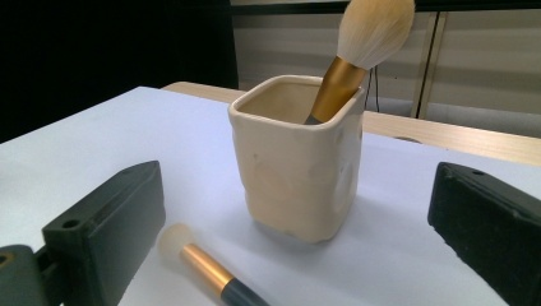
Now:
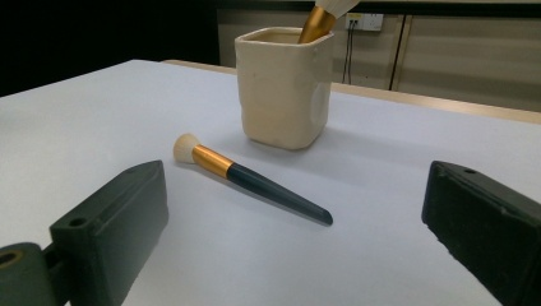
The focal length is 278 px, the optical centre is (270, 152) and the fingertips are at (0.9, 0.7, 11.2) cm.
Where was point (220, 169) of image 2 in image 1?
[214, 287]
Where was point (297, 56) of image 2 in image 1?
[313, 142]
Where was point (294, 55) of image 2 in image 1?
[307, 140]
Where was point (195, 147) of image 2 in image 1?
[185, 248]
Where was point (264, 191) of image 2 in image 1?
out of view
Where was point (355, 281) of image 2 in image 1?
out of view
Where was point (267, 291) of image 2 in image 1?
out of view
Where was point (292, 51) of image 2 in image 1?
[305, 135]
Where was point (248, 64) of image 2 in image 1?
[246, 142]
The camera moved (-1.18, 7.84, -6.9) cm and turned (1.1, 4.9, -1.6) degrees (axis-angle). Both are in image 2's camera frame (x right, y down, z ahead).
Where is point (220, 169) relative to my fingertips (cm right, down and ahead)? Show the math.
In image 1: (214, 287)
Lens distortion: small
Without the rotation = (214, 287) rotated by (-1.1, -4.9, 1.6) degrees = (184, 295)
Parallax in y = 295 - 169 = 126 px
Pixels from centre = 295 - 152 = 143 px
Depth = (focal length · move down - pixels from centre · move ahead) / parallax = (278 · 7.84 - 143 · (-6.9)) / 126 = (2179.52 - (-986.7)) / 126 = 3166.22 / 126 = 25.1 cm
Right of the camera = (x - centre x) · depth / focal length = (220 - 270) · 25.1 / 278 = -4.5 cm
Down from the camera = (y - centre y) · depth / focal length = (169 - 152) · 25.1 / 278 = 1.5 cm
From the fingertips = (right, down, depth) - fingertips = (-4.5, 1.5, 25.1) - (0.9, 0.7, 11.2) = (-5.4, 0.8, 13.9) cm
Is that point where the fingertips would close? no
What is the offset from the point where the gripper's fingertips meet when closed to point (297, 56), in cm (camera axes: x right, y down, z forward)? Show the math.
In image 1: (313, 142)
Lens distortion: small
Without the rotation = (313, 142) rotated by (-1.1, -4.9, 1.6) degrees = (289, 148)
Parallax in y = 148 - 56 = 92 px
Pixels from centre = 148 - 152 = -4 px
Depth = (focal length · move down - pixels from centre · move ahead) / parallax = (278 · 7.84 - (-4) · (-6.9)) / 92 = (2179.52 - 27.6) / 92 = 2151.92 / 92 = 23.4 cm
Right of the camera = (x - centre x) · depth / focal length = (297 - 270) · 23.4 / 278 = 2.3 cm
Down from the camera = (y - centre y) · depth / focal length = (56 - 152) · 23.4 / 278 = -8.1 cm
From the fingertips = (right, down, depth) - fingertips = (2.3, -8.1, 23.4) - (0.9, 0.7, 11.2) = (1.4, -8.8, 12.2) cm
Is that point where the fingertips would close? no
